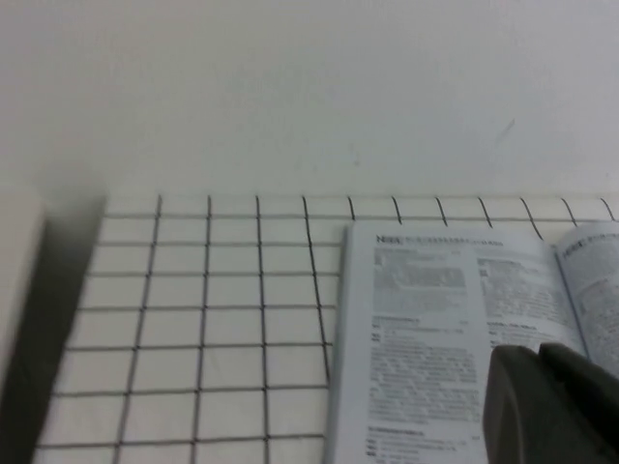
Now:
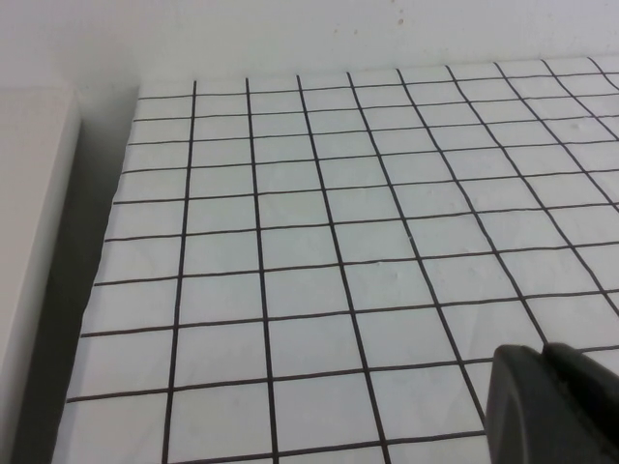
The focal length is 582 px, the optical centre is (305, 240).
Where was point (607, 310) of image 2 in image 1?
out of view
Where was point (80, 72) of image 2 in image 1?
[49, 185]
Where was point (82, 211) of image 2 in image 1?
[41, 295]
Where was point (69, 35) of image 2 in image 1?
[40, 155]
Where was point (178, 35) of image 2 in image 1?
[147, 160]
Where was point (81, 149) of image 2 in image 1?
[44, 245]
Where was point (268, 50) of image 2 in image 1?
[232, 175]
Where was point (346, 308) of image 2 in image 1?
out of view
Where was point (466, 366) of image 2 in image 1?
out of view
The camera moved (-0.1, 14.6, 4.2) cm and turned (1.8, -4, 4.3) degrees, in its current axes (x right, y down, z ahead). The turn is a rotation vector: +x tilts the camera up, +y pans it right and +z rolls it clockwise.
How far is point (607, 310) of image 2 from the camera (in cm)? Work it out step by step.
Same point in image 1: out of view, so can't triangulate
Depth by eye: about 35.0 cm
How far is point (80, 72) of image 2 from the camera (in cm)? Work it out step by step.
Same point in image 1: (49, 185)
Lens distortion: small
Without the rotation = (49, 185) rotated by (-1.8, 4, -4.3) degrees = (94, 222)
Parallax in y = 222 - 72 = 150 px
Pixels from centre = 222 - 240 = -18 px
Depth = (focal length * move down - pixels from centre * move ahead) / parallax = (582 * 14.6 - (-18) * 4.2) / 150 = (8497.2 - (-75.6)) / 150 = 8572.8 / 150 = 57.2 cm
